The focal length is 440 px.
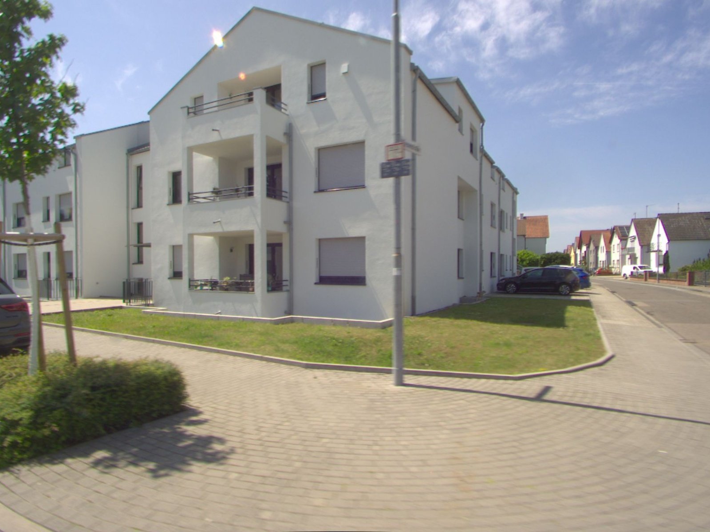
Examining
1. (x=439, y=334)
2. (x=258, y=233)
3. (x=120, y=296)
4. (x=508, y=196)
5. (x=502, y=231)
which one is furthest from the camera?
(x=508, y=196)

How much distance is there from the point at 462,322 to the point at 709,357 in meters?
5.09

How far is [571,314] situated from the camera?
14014 millimetres

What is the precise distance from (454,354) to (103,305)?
14212 mm

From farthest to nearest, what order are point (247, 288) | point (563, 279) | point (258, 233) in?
point (563, 279) → point (247, 288) → point (258, 233)

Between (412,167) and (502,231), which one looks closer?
(412,167)

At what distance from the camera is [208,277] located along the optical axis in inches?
645

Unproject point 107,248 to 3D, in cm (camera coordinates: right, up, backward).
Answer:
(-1260, 84, -2163)

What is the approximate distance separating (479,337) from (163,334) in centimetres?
711

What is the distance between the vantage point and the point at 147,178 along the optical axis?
22.0m

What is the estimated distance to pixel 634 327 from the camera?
11759 mm

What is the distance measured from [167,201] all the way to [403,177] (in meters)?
14.4

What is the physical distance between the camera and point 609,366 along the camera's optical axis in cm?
689

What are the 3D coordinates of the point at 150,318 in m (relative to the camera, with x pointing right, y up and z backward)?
(-6.28, -1.56, -13.07)

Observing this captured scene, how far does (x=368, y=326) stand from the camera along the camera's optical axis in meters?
11.5

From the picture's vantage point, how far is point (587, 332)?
1076 cm

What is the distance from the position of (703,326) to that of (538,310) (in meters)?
4.27

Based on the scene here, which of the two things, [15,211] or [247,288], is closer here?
[247,288]

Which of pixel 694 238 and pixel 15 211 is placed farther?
pixel 694 238

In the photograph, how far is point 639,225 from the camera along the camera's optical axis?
69963mm

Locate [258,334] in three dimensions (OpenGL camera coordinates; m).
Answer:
(-2.26, -1.54, -10.09)

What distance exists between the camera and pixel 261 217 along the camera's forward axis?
43.8 feet

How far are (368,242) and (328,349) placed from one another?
460 cm
